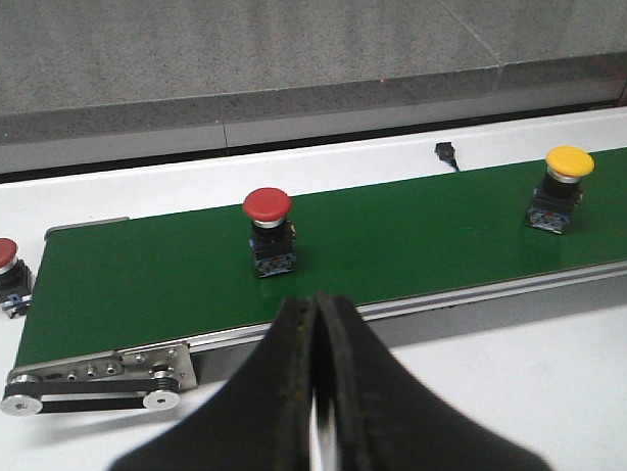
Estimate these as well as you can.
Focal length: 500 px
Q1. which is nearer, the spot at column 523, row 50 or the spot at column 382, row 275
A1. The spot at column 382, row 275.

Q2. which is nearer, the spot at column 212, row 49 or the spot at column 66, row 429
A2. The spot at column 66, row 429.

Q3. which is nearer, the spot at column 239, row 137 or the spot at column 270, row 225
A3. The spot at column 270, row 225.

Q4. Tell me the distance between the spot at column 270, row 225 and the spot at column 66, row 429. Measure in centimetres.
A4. About 23.6 cm.

